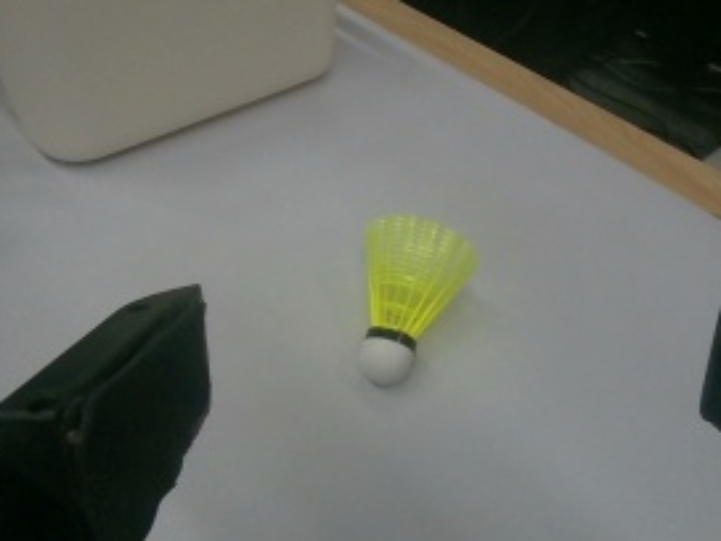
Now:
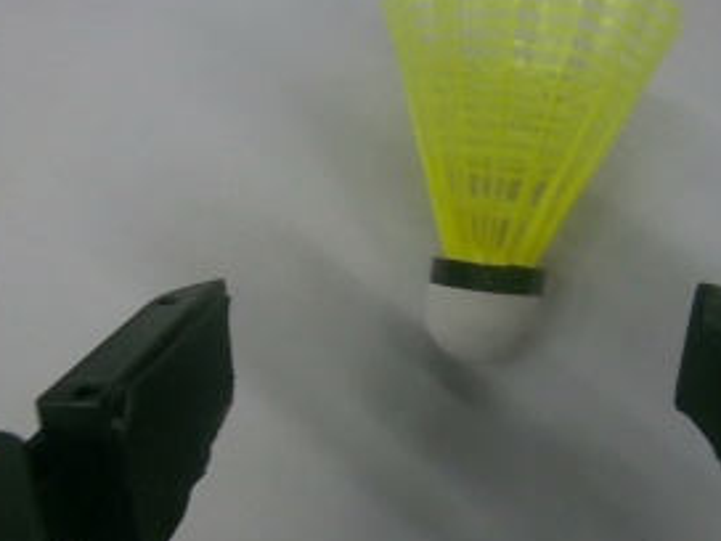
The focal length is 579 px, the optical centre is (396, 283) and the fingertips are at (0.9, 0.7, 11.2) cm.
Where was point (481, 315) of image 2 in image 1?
[386, 351]
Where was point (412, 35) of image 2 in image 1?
[373, 238]
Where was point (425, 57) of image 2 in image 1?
[375, 243]
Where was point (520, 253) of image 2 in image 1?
[408, 329]
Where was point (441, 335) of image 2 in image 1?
[366, 363]
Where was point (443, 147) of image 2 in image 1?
[380, 280]
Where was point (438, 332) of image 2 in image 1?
[364, 362]
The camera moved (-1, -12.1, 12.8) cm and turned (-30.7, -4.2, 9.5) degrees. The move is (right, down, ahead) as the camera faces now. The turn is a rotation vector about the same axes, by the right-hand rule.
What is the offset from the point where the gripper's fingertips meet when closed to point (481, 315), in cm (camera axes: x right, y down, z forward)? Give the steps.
In image 1: (386, 351)
Lens distortion: small
With the camera's turn undone = (386, 351) rotated by (30.7, 4.2, -9.5) degrees = (415, 23)
Disparity in y = 23 - 315 = -292 px
Pixels from centre = 23 - 283 = -260 px
Depth = (focal length * move down - pixels from centre * move ahead) / disparity = (579 * (-12.1) - (-260) * 12.8) / (-292) = (-7005.9 - (-3328)) / (-292) = -3677.9 / (-292) = 12.6 cm
Right of the camera = (x - centre x) * depth / focal length = (481 - 396) * 12.6 / 579 = 1.8 cm
Down from the camera = (y - centre y) * depth / focal length = (315 - 283) * 12.6 / 579 = 0.7 cm
Offset = (right, down, depth) - fingertips = (1.8, 0.7, 12.6) - (0.9, 0.7, 11.2) = (0.9, 0.0, 1.4) cm
Between the fingers? maybe
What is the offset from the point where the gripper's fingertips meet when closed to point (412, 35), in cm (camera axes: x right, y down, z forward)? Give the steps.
In image 1: (373, 238)
Lens distortion: small
With the camera's turn undone = (373, 238) rotated by (30.7, 4.2, -9.5) degrees = (377, -121)
Disparity in y = -121 - 35 = -156 px
Pixels from centre = -121 - 283 = -404 px
Depth = (focal length * move down - pixels from centre * move ahead) / disparity = (579 * (-12.1) - (-404) * 12.8) / (-156) = (-7005.9 - (-5171.2)) / (-156) = -1834.7 / (-156) = 11.8 cm
Right of the camera = (x - centre x) * depth / focal length = (412 - 396) * 11.8 / 579 = 0.3 cm
Down from the camera = (y - centre y) * depth / focal length = (35 - 283) * 11.8 / 579 = -5.1 cm
Offset = (right, down, depth) - fingertips = (0.3, -5.1, 11.8) - (0.9, 0.7, 11.2) = (-0.6, -5.8, 0.6) cm
Between the fingers? no
